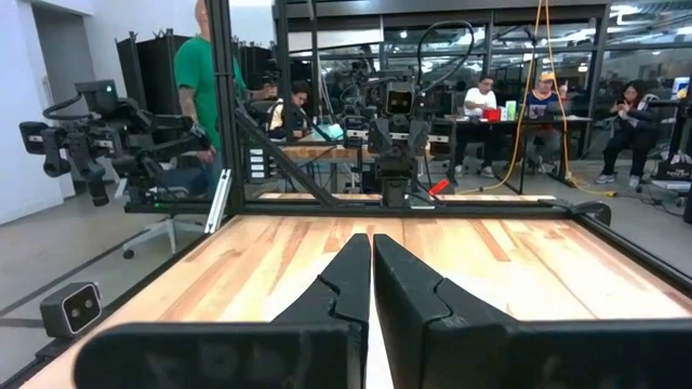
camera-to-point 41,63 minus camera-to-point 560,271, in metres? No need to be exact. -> 3.1 metres
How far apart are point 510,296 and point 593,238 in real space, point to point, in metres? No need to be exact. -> 0.3 metres
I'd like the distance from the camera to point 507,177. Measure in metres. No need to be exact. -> 4.0 metres
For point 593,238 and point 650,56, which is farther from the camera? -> point 650,56
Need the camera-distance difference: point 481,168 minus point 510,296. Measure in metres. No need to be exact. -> 3.8 metres
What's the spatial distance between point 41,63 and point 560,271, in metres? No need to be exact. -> 4.8 metres
